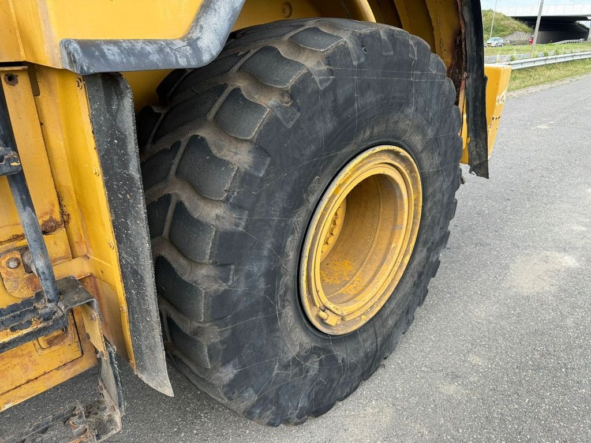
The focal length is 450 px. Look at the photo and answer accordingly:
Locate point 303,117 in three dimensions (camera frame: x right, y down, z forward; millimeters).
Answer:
(23, -314, 1358)

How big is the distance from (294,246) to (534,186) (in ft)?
12.9

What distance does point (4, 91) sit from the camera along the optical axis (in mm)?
1087

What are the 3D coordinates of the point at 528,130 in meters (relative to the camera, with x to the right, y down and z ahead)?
(3.38, -1.32, 6.53)

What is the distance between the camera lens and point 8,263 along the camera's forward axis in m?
1.24

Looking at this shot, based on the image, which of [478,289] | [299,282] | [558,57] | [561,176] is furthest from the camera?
[558,57]

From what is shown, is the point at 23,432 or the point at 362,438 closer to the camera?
the point at 23,432

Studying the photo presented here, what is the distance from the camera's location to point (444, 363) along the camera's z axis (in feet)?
7.71

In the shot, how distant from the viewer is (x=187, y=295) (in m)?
1.35

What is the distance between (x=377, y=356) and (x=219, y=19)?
168 cm

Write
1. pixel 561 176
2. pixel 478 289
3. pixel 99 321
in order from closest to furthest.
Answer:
pixel 99 321 → pixel 478 289 → pixel 561 176

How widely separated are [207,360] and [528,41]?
5329cm

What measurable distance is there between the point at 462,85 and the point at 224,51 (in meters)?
1.71

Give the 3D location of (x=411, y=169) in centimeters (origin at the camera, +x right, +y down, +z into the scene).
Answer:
(51, -23, 200)

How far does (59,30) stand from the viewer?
0.91m

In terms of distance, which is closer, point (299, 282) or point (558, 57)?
point (299, 282)

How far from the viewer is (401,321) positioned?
90.9 inches

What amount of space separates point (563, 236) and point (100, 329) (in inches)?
141

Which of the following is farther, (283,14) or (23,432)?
(283,14)

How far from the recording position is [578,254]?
3373 mm

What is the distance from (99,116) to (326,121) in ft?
2.26

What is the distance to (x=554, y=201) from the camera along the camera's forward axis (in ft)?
14.0

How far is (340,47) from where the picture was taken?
142 centimetres
